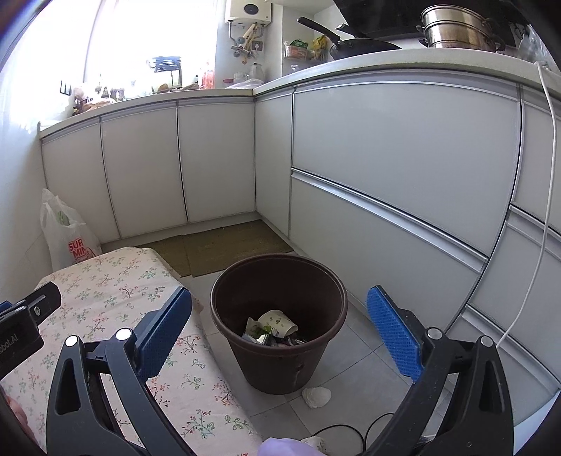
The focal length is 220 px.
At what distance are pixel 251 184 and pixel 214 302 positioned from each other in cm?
92.9

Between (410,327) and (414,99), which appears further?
(414,99)

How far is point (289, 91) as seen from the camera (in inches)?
28.30

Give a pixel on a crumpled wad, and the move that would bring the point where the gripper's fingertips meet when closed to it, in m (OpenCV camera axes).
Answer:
(316,397), offset (0.088, 0.382, 0.284)

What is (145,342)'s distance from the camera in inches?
2.51

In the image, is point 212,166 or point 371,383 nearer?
point 371,383

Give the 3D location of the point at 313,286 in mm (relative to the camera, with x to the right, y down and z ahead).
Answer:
(78, 133, 488)

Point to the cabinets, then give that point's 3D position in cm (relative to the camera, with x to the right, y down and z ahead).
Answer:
(403,196), at (27.4, -7.2, 42.4)

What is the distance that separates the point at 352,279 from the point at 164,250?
919 mm

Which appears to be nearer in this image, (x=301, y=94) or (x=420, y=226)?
(x=420, y=226)

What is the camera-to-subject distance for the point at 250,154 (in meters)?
1.131

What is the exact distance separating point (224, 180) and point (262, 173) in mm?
210

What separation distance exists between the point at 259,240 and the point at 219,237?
8.95 inches

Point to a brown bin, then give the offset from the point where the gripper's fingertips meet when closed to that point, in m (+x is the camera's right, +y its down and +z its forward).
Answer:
(280,350), offset (-0.001, 0.143, 0.154)

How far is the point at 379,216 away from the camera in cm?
49.6

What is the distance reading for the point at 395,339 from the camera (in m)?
0.075

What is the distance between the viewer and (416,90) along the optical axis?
1.029 ft

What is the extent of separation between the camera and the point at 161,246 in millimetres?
1046

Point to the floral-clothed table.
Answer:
[115,287]

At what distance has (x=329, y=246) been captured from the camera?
715mm

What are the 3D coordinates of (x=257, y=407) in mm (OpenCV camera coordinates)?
(-57, 446, 402)
